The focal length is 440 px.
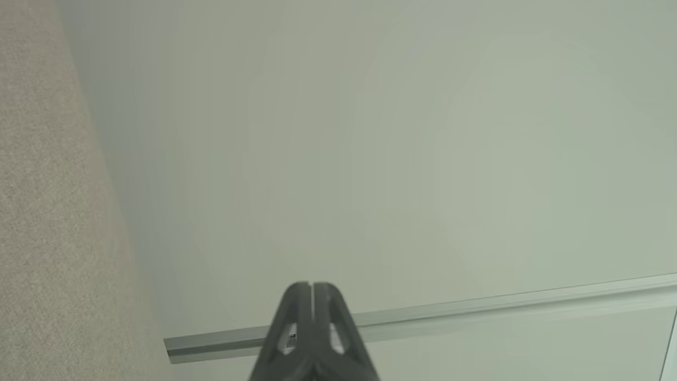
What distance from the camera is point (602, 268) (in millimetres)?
670

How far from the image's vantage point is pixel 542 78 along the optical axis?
1.854 feet

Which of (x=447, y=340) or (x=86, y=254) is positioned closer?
(x=86, y=254)

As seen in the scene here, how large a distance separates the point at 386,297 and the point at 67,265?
479mm

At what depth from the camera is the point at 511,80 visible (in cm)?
56.1

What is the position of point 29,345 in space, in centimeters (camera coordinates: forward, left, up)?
(20.9, 15.5, -7.7)

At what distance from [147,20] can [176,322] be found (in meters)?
0.434

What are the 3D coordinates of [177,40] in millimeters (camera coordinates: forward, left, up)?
(530, 186, 174)

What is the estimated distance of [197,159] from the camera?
0.580 meters

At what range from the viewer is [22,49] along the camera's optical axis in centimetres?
24.8

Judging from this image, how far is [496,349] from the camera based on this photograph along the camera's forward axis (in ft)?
2.333

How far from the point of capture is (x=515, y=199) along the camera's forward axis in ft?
2.019

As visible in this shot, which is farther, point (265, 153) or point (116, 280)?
point (265, 153)

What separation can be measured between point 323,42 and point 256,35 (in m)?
0.077

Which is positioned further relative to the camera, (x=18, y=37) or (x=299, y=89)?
(x=299, y=89)

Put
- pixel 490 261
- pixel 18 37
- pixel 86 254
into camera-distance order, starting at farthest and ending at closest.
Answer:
pixel 490 261 → pixel 86 254 → pixel 18 37

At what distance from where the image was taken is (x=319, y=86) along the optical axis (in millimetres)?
544

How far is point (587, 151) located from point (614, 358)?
0.370 metres

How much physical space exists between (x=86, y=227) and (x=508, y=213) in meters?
0.521

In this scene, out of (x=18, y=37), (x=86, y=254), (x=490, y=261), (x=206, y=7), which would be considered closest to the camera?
(x=18, y=37)

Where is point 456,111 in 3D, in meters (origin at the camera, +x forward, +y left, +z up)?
(0.568, -0.145, 0.095)

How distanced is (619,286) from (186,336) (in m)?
0.673

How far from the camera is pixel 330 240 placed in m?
0.604
